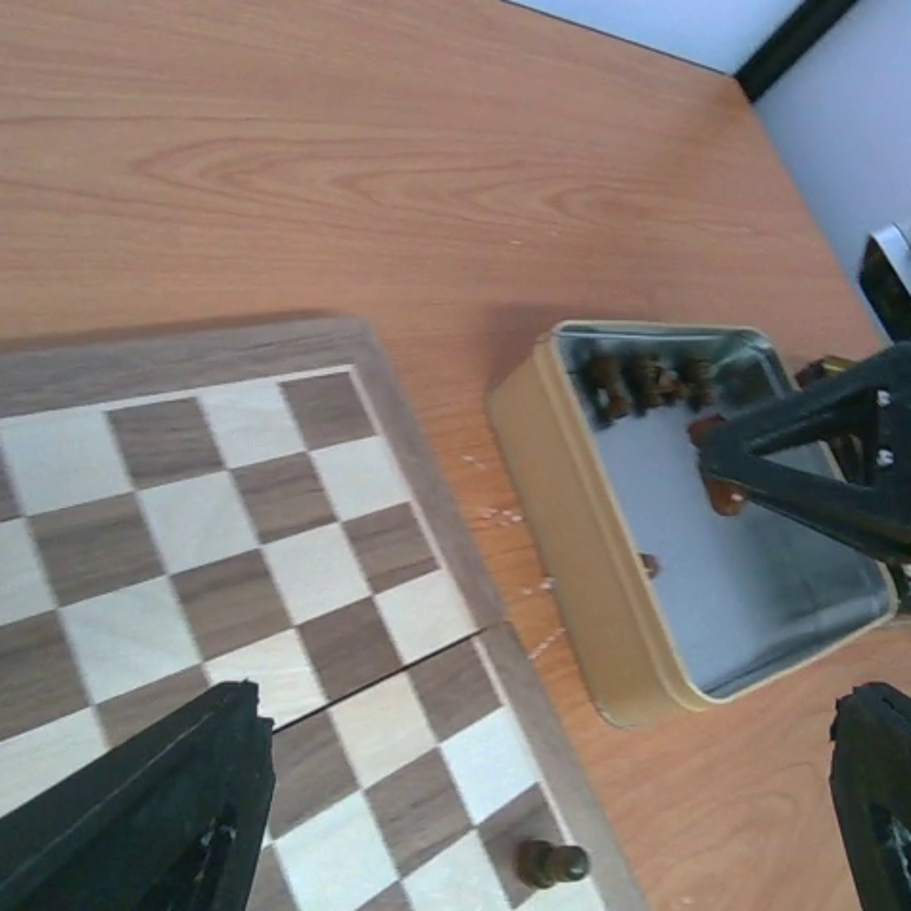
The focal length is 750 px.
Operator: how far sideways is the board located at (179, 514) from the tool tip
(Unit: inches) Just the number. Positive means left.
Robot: 4.8
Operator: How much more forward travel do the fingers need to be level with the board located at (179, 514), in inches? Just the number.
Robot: 5.6
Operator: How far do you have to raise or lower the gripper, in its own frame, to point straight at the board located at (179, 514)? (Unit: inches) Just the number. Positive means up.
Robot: -1.9
